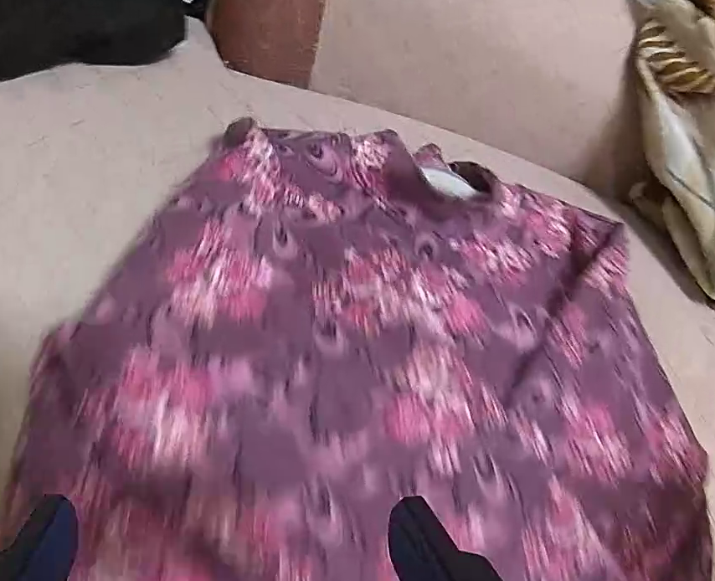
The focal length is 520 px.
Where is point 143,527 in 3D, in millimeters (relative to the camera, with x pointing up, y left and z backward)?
(-99, 87, -185)

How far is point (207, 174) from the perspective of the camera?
293mm

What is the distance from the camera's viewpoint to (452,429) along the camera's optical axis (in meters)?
0.272

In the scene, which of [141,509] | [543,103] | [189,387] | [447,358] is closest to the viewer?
[141,509]

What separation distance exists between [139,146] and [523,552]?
35.4 centimetres

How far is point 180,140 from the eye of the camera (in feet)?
1.140

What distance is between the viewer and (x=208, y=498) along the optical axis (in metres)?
0.205

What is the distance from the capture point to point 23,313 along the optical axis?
0.230m

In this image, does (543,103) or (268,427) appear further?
(543,103)

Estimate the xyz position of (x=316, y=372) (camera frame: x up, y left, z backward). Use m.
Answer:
(-0.042, 0.021, -0.261)

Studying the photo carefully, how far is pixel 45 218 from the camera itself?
0.270 metres

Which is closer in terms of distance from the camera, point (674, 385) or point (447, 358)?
point (447, 358)

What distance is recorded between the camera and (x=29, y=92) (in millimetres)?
328

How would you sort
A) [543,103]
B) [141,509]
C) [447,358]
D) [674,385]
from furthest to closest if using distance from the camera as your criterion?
[543,103]
[674,385]
[447,358]
[141,509]

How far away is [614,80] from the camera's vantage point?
0.472m

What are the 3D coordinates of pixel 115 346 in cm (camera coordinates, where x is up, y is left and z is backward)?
(-2.5, 11.1, -21.9)

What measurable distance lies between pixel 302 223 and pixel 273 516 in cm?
17.1

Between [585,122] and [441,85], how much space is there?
0.166m

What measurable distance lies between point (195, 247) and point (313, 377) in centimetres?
9.3

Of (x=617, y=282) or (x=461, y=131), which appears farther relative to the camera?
(x=461, y=131)

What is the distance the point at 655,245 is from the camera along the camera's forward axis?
499 millimetres

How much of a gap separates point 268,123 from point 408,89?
0.540 ft

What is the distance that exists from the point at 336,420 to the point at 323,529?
55mm
